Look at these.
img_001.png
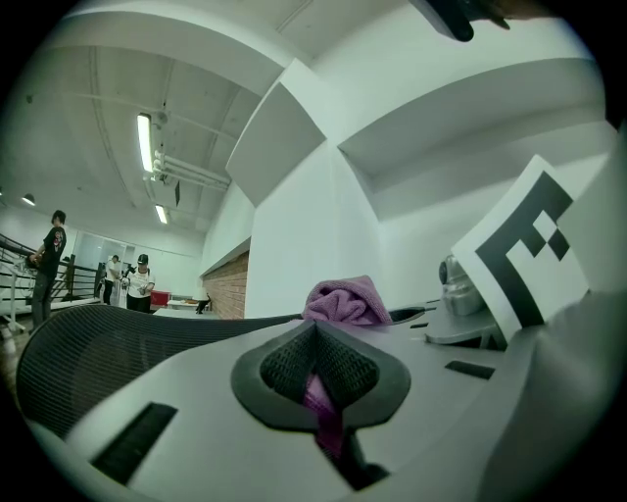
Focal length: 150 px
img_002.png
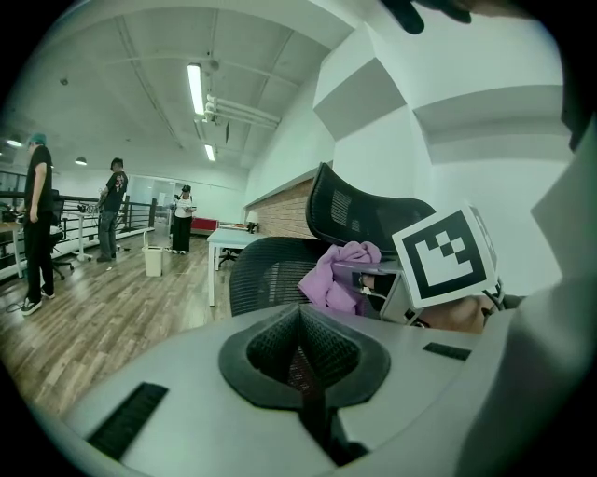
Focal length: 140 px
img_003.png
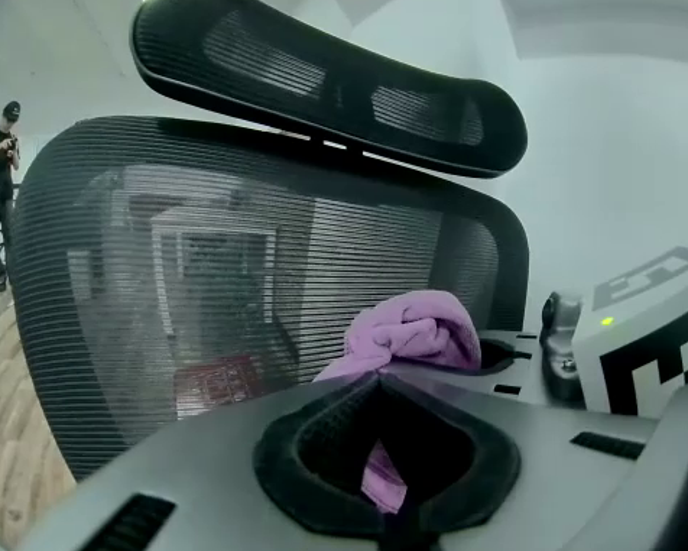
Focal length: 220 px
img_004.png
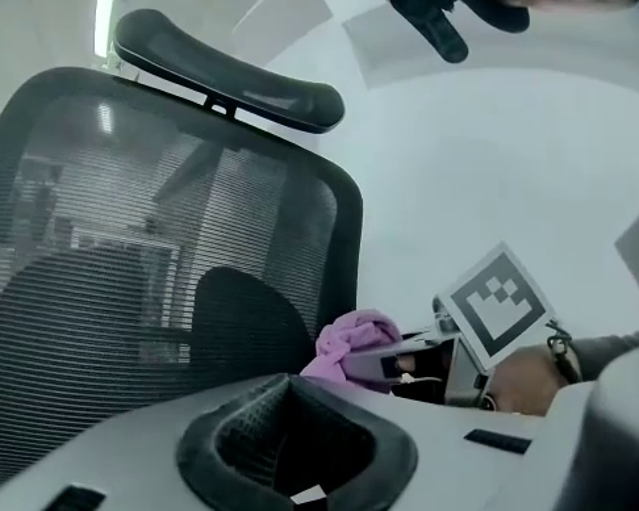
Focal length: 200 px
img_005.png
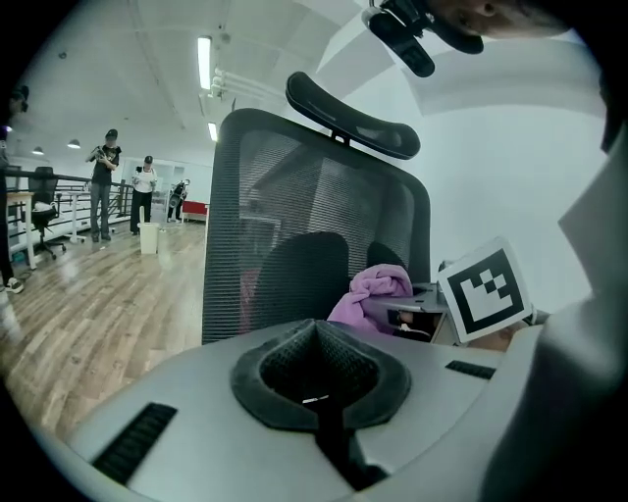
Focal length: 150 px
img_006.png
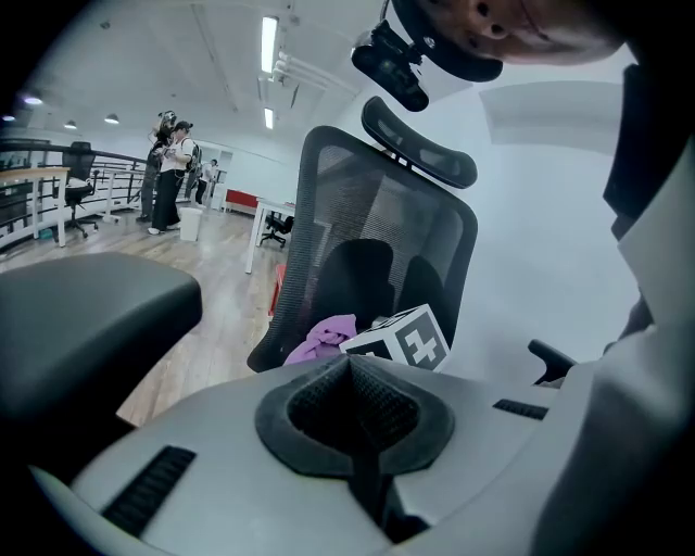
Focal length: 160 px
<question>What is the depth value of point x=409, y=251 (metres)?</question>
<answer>0.356</answer>
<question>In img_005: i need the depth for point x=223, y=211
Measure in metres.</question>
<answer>0.170</answer>
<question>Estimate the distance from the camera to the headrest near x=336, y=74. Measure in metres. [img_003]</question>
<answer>0.136</answer>
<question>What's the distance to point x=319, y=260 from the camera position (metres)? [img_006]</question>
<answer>0.279</answer>
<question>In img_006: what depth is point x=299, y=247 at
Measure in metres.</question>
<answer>0.266</answer>
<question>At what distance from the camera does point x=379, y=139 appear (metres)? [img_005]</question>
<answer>0.300</answer>
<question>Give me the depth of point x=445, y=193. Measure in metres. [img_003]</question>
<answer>0.232</answer>
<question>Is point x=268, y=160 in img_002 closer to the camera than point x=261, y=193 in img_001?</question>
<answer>No</answer>
